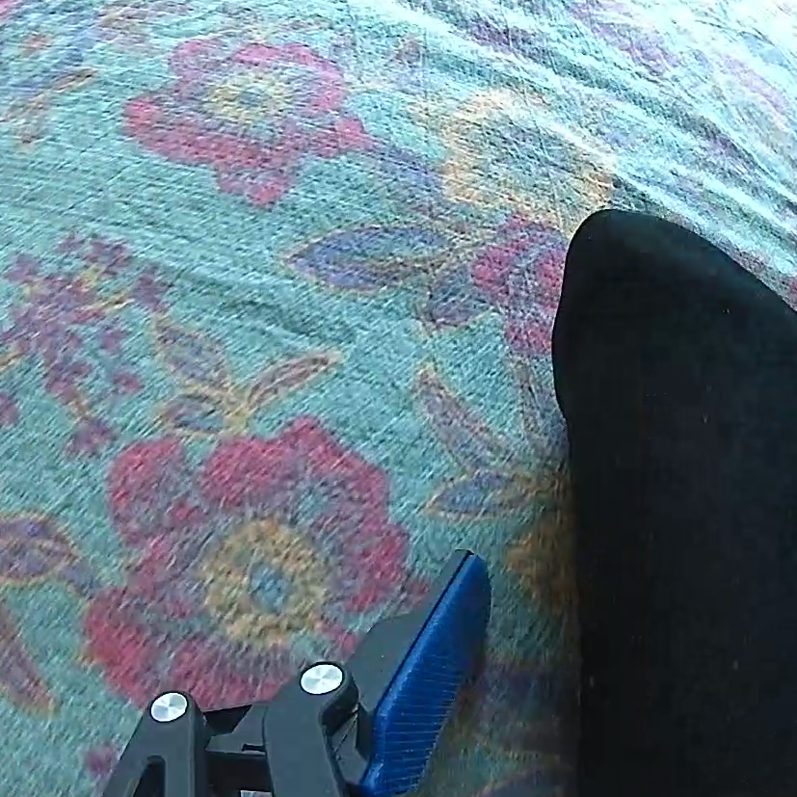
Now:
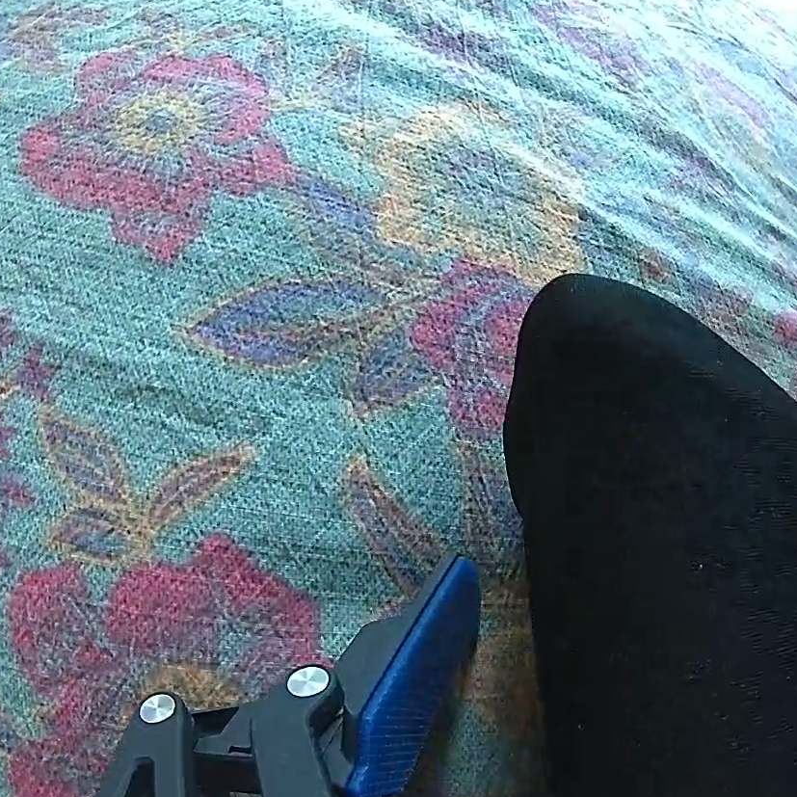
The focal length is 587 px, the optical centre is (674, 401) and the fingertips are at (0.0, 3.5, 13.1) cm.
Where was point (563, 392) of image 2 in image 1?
[604, 317]
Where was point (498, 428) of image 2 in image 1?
[545, 350]
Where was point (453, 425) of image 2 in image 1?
[507, 344]
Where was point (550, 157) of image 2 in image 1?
[588, 135]
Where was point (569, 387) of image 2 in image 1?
[609, 314]
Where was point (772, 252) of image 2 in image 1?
[789, 224]
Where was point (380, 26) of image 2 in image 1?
[434, 21]
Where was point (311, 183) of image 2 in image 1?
[386, 150]
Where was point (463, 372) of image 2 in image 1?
[515, 304]
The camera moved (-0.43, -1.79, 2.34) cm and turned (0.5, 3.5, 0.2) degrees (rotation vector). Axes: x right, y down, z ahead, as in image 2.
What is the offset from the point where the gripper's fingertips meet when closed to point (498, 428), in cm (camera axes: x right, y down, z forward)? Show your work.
Match in image 1: (545, 350)
Lens distortion: small
Corrected for the turn = (545, 350) rotated by (-0.5, -3.5, -0.2) degrees = (507, 355)
Shift in y = 355 - 428 = -73 px
Pixels from centre = 355 - 401 = -46 px
Depth = (focal length · move down - pixels from centre · move ahead) / shift = (587 · (-1.79) - (-46) · 2.34) / (-73) = (-1050.73 - (-107.64)) / (-73) = -943.09 / (-73) = 12.9 cm
Right of the camera = (x - centre x) · depth / focal length = (498 - 674) · 12.9 / 587 = -3.9 cm
Down from the camera = (y - centre y) · depth / focal length = (428 - 401) · 12.9 / 587 = 0.6 cm
From the fingertips = (right, down, depth) - fingertips = (-3.9, 0.6, 12.9) - (0.0, 3.5, 13.1) = (-3.9, -2.9, -0.2) cm
Would the fingertips close on that exact spot? no
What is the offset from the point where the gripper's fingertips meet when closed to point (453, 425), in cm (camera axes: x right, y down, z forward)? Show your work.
Match in image 1: (507, 344)
Lens distortion: small
Corrected for the turn = (507, 344) rotated by (-0.5, -3.5, -0.2) degrees = (467, 349)
Shift in y = 349 - 425 = -76 px
Pixels from centre = 349 - 401 = -52 px
Depth = (focal length · move down - pixels from centre · move ahead) / shift = (587 · (-1.79) - (-52) · 2.34) / (-76) = (-1050.73 - (-121.68)) / (-76) = -929.05 / (-76) = 12.2 cm
Right of the camera ≈ -4.8 cm
Down from the camera ≈ 0.5 cm
From the fingertips = (right, down, depth) - fingertips = (-4.8, 0.5, 12.2) - (0.0, 3.5, 13.1) = (-4.8, -3.0, -0.9) cm
Would the fingertips close on that exact spot? no
